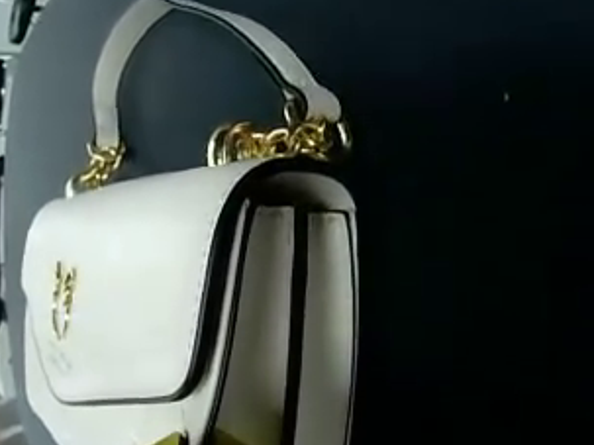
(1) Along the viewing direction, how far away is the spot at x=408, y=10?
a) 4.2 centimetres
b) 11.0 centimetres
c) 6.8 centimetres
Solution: b) 11.0 centimetres
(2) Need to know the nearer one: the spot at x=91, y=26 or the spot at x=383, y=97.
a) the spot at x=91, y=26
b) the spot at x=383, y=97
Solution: b) the spot at x=383, y=97
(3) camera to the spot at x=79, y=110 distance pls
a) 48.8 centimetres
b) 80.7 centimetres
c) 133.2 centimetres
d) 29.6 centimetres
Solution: d) 29.6 centimetres
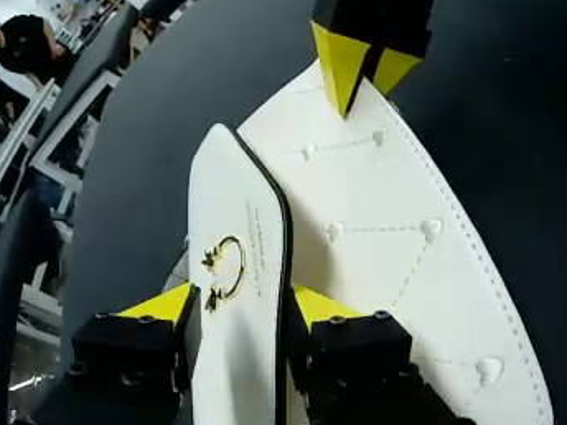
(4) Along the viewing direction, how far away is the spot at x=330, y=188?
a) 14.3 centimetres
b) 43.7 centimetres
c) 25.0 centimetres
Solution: a) 14.3 centimetres
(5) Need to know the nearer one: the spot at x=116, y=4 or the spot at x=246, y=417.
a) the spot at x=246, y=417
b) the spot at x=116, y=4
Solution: a) the spot at x=246, y=417
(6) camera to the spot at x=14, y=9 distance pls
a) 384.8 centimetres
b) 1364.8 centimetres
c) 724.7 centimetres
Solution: a) 384.8 centimetres
